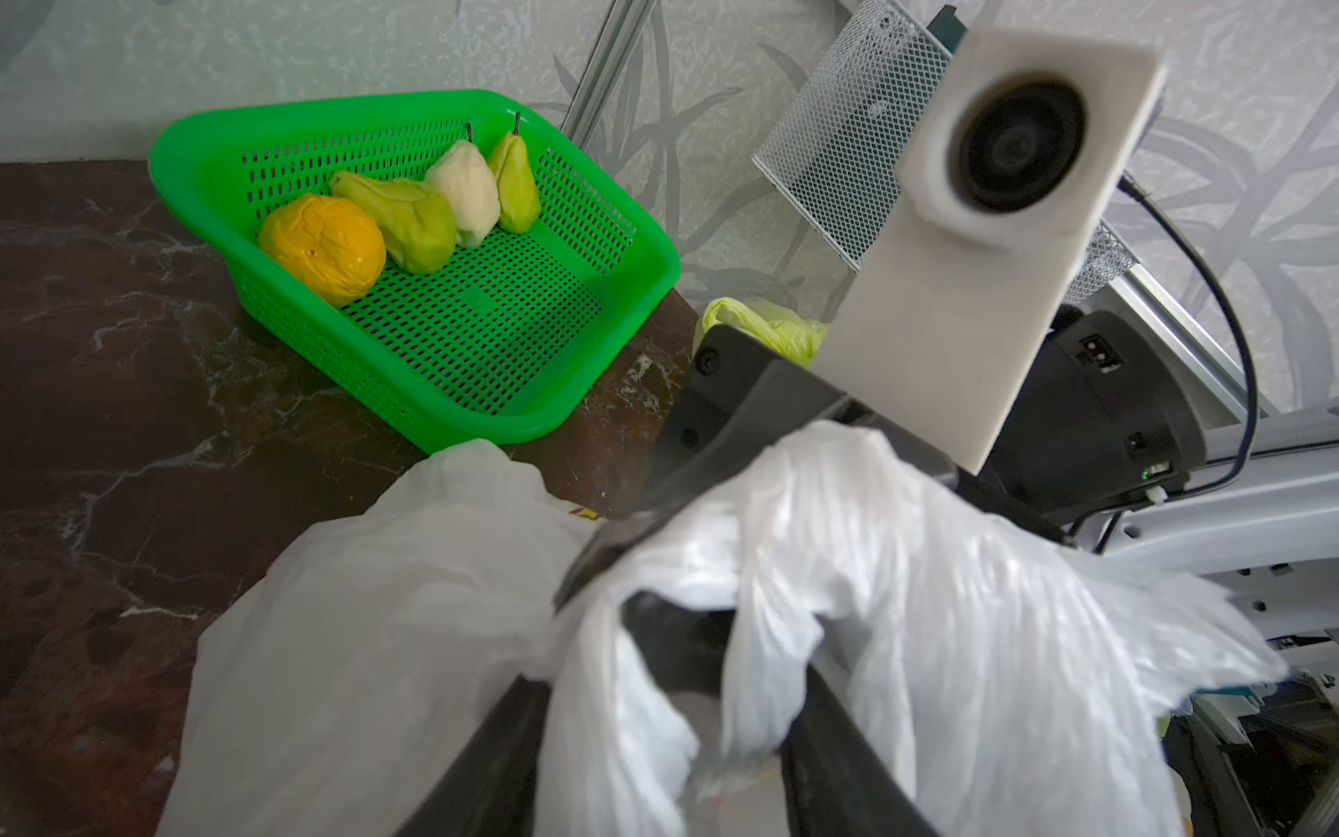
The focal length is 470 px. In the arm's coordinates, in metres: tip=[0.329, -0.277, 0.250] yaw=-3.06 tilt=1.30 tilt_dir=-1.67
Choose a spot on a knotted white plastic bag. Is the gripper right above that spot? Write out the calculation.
Knotted white plastic bag: pixel (1020, 655)
Where the gripper would land: (666, 681)
Offset right in the picture: about 0.023 m
Offset up in the picture: about -0.007 m, ignoring height (the point only appears above the landing spot because of the viewpoint)
Picture right, in the arm's axes = (cos(yaw), sin(yaw)) = (cos(-3.06), sin(-3.06)) = (-0.997, -0.082)
Picture up, in the arm's axes = (-sin(yaw), cos(yaw)) = (0.082, -0.997)
Move = offset right * picture right + offset up * picture up = 0.023 * (-0.997, -0.082) + (-0.007) * (0.082, -0.997) = (-0.024, 0.005) m
Target = tip + move = (0.329, -0.277) + (-0.024, 0.005) = (0.305, -0.272) m
Distance to move = sqrt((-0.024)^2 + 0.005^2) = 0.025 m
Lined up (within 0.02 m)? 0.025 >= 0.02, so no
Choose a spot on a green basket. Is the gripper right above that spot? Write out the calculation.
Green basket: pixel (476, 350)
Where the gripper would land: (666, 681)
Offset right in the picture: about -0.056 m
Offset up in the picture: about 0.299 m
Picture right, in the arm's axes = (cos(yaw), sin(yaw)) = (cos(-3.06), sin(-3.06)) = (-0.997, -0.082)
Picture up, in the arm's axes = (-sin(yaw), cos(yaw)) = (0.082, -0.997)
Move = offset right * picture right + offset up * picture up = -0.056 * (-0.997, -0.082) + 0.299 * (0.082, -0.997) = (0.080, -0.294) m
Target = tip + move = (0.329, -0.277) + (0.080, -0.294) = (0.409, -0.571) m
Distance to move = sqrt(0.080^2 + (-0.294)^2) = 0.305 m
Lined up (within 0.02 m)? 0.305 >= 0.02, so no
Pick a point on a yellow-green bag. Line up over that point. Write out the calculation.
Yellow-green bag: pixel (792, 326)
Where the gripper would land: (666, 681)
Offset right in the picture: about 0.198 m
Offset up in the picture: about 0.353 m
Picture right, in the arm's axes = (cos(yaw), sin(yaw)) = (cos(-3.06), sin(-3.06)) = (-0.997, -0.082)
Picture up, in the arm's axes = (-sin(yaw), cos(yaw)) = (0.082, -0.997)
Move = offset right * picture right + offset up * picture up = 0.198 * (-0.997, -0.082) + 0.353 * (0.082, -0.997) = (-0.168, -0.368) m
Target = tip + move = (0.329, -0.277) + (-0.168, -0.368) = (0.161, -0.645) m
Distance to move = sqrt((-0.168)^2 + (-0.368)^2) = 0.405 m
Lined up before the move (within 0.02 m)? 0.405 >= 0.02, so no
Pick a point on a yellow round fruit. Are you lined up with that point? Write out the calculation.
Yellow round fruit: pixel (318, 234)
Where the gripper would land: (666, 681)
Offset right in the picture: about -0.174 m
Offset up in the picture: about 0.273 m
Picture right, in the arm's axes = (cos(yaw), sin(yaw)) = (cos(-3.06), sin(-3.06)) = (-0.997, -0.082)
Picture up, in the arm's axes = (-sin(yaw), cos(yaw)) = (0.082, -0.997)
Move = offset right * picture right + offset up * picture up = -0.174 * (-0.997, -0.082) + 0.273 * (0.082, -0.997) = (0.196, -0.258) m
Target = tip + move = (0.329, -0.277) + (0.196, -0.258) = (0.525, -0.535) m
Distance to move = sqrt(0.196^2 + (-0.258)^2) = 0.324 m
Lined up (within 0.02 m)? 0.324 >= 0.02, so no
